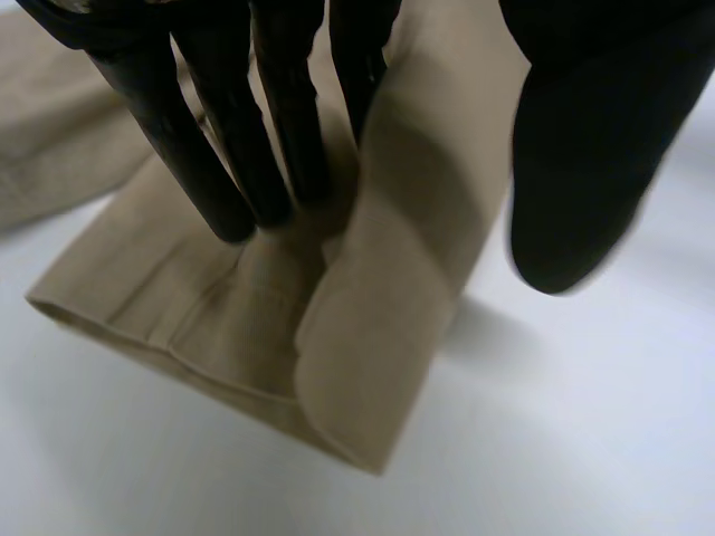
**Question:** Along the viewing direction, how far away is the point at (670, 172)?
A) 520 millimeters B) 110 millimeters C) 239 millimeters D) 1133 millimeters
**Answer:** C

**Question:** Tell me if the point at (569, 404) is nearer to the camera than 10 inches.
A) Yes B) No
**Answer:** A

